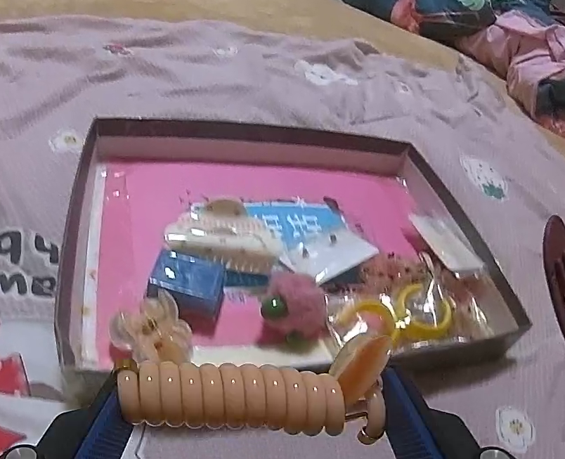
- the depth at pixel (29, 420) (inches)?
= 6.9
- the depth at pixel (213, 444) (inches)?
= 7.8
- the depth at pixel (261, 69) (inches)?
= 20.7
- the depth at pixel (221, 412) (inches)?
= 4.0
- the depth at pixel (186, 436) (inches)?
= 7.7
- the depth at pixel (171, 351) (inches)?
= 8.1
